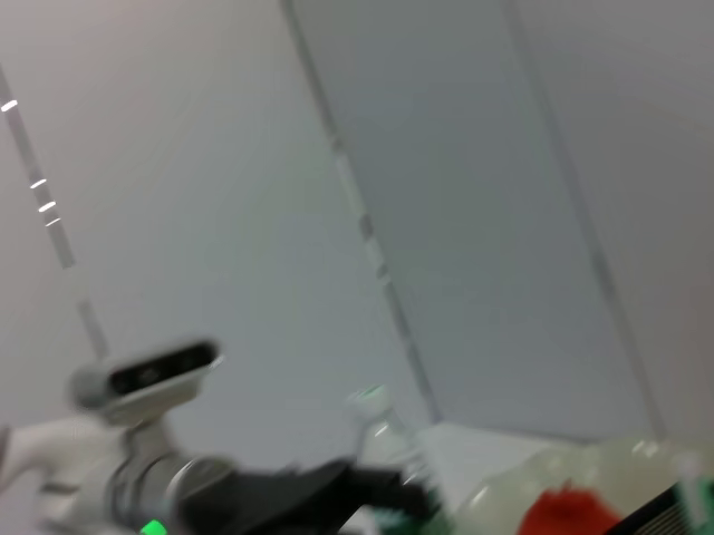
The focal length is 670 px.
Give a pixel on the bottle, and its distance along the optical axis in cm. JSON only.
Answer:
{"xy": [379, 418], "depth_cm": 51.7}

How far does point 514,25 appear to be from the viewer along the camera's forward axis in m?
0.651

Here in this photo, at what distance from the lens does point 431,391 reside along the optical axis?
1002 millimetres

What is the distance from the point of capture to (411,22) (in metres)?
0.778

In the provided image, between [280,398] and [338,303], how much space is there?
0.158 m

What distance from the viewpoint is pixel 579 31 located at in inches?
23.34

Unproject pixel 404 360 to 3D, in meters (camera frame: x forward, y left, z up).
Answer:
(1.011, -0.059, -0.137)

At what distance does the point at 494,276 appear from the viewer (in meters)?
0.791

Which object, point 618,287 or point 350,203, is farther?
point 350,203

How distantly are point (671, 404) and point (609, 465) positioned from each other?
98 millimetres

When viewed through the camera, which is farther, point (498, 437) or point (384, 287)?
point (384, 287)

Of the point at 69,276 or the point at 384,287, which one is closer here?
the point at 69,276

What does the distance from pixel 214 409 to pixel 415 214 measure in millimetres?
372

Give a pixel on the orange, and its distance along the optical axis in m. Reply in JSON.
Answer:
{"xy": [569, 514], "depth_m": 0.477}

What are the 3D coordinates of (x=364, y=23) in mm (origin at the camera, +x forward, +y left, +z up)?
(854, 1, 309)

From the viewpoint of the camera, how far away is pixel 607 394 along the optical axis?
70.2 cm

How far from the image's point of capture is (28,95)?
86.2 centimetres

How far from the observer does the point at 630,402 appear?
0.681m

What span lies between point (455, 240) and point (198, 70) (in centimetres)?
43.6
